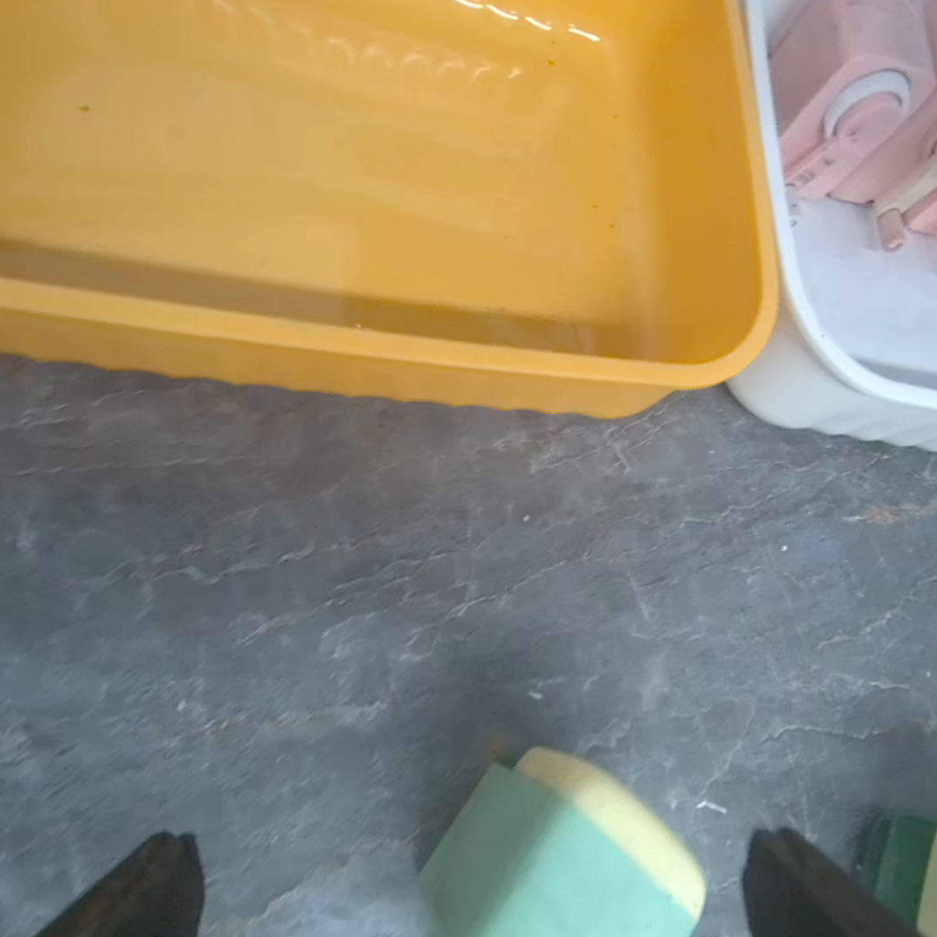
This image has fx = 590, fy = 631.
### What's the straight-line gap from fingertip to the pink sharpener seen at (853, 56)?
I estimate 355 millimeters.

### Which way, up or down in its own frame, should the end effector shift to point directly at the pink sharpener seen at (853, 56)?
It's up.

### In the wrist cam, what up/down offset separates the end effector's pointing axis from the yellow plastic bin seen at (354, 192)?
Should be 93 millimeters up.

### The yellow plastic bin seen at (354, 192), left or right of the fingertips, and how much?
53 millimeters to the left, approximately.

